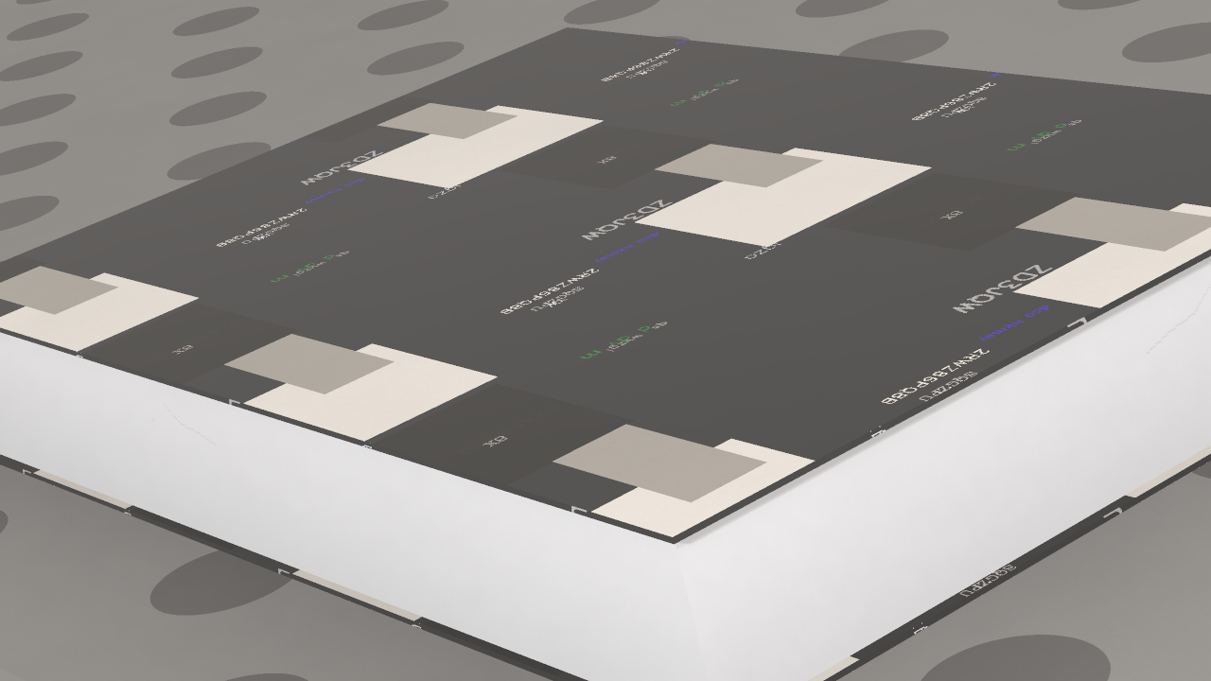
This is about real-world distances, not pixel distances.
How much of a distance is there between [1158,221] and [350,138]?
19.8 centimetres

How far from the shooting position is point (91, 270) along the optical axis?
0.557 metres

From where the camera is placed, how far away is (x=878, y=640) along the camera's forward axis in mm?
412

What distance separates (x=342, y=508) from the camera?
46.1cm

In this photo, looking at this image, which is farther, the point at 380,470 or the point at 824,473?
the point at 380,470

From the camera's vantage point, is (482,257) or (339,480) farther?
(482,257)

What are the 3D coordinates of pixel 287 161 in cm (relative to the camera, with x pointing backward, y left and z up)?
(-59.6, 6.1, 3.5)

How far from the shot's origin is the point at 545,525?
0.414m

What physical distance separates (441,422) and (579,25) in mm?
341

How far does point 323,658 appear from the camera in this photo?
0.450 metres

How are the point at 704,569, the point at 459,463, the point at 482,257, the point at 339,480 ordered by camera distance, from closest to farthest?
the point at 704,569 < the point at 459,463 < the point at 339,480 < the point at 482,257

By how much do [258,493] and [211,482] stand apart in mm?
16

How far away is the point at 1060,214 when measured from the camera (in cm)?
46.6

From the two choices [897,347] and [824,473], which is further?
[897,347]

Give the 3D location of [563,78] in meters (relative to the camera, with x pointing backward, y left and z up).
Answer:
(-0.607, 0.008, 0.051)

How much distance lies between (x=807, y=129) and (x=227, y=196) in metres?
0.116

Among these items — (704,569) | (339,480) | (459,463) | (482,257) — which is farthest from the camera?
(482,257)

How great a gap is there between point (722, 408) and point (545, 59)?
213mm

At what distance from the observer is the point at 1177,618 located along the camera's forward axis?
401 millimetres

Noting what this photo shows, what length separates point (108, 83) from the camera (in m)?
0.830

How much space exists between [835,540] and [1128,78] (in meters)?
0.245

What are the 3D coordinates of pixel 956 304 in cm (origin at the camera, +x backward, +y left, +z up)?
(-44.0, -5.0, 0.5)

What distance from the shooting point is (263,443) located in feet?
1.554
